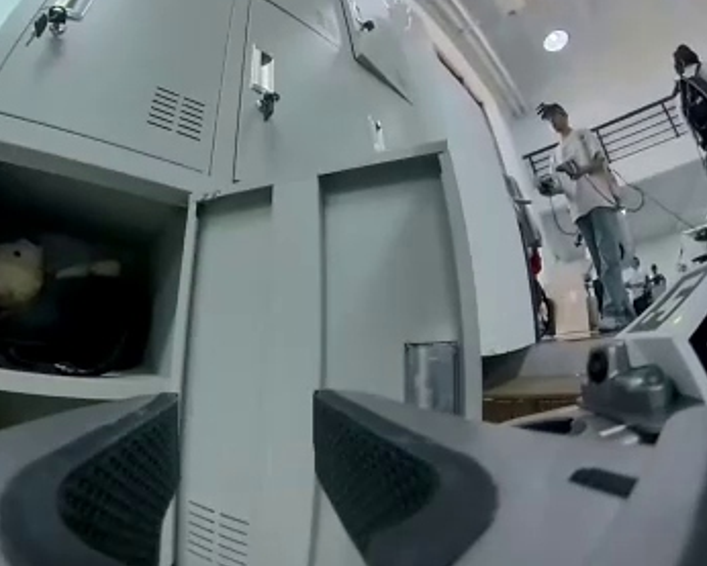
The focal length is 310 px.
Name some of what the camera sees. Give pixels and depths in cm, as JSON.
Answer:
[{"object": "pale soft toy", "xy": [15, 270], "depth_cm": 23.1}]

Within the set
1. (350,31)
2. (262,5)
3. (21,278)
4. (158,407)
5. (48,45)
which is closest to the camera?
(158,407)

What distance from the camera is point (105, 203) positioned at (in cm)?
27.0

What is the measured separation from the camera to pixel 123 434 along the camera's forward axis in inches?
2.59

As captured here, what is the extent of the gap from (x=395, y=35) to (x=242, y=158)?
36.25 inches

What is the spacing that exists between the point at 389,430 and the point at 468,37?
220.14 inches

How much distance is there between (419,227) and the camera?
0.789ft

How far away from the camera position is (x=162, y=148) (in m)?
0.262

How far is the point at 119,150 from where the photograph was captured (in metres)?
0.226

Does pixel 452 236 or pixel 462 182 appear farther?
pixel 462 182

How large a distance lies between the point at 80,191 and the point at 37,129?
90 millimetres

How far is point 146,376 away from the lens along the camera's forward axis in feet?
0.977

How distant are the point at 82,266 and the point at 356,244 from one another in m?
0.401

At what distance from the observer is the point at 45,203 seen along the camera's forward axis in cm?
25.2

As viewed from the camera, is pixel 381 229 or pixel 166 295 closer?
pixel 381 229

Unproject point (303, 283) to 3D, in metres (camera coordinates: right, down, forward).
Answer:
(-0.038, 0.000, 0.238)

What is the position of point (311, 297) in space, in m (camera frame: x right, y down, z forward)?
(-0.031, 0.011, 0.236)

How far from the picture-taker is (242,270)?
0.894 ft
